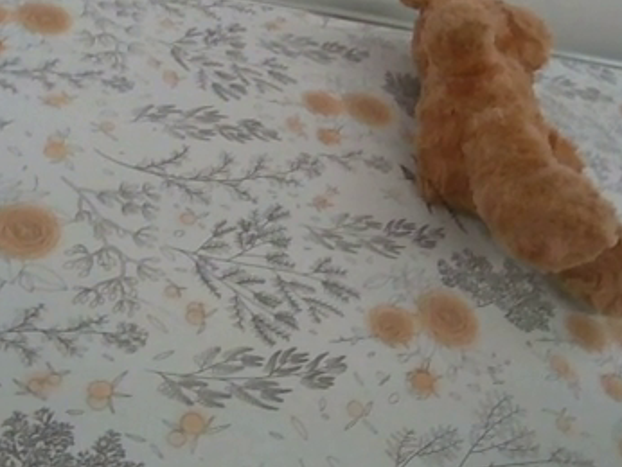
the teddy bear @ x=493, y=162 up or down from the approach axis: down
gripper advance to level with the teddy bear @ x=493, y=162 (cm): 32.6
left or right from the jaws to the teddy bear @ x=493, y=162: right
